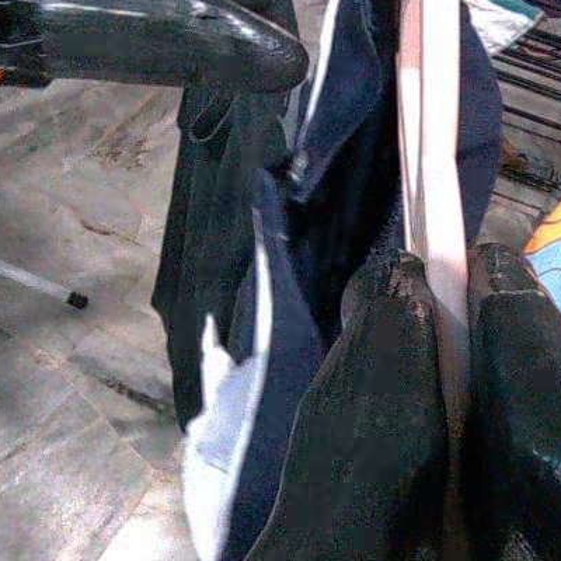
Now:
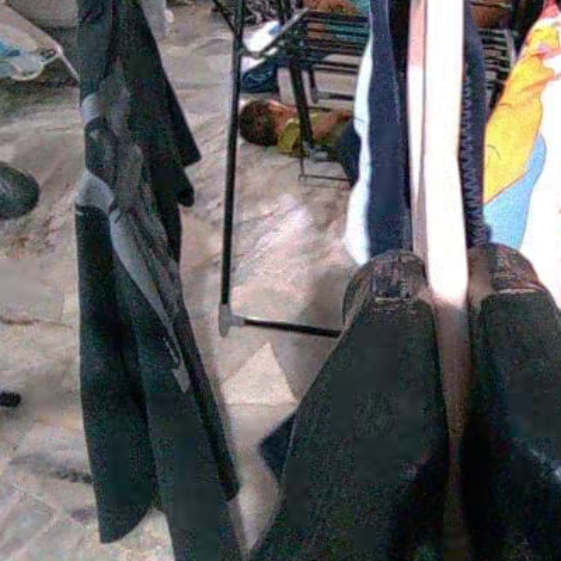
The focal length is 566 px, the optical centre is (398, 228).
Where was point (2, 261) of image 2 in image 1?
[94, 169]
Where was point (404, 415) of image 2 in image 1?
on the gripper
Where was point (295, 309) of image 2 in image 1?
hidden
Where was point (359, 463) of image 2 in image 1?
on the gripper
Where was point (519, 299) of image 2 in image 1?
on the gripper
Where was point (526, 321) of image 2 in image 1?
on the gripper
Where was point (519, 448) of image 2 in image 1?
on the gripper
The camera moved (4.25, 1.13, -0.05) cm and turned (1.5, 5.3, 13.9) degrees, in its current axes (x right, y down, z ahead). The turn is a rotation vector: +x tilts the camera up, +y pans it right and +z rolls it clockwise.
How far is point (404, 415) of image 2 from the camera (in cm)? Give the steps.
In image 1: it moves with the camera, so can't triangulate
Depth ≈ 5.9 cm
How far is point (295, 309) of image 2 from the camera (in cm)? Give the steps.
In image 1: hidden, so can't triangulate
Depth ≈ 114.9 cm
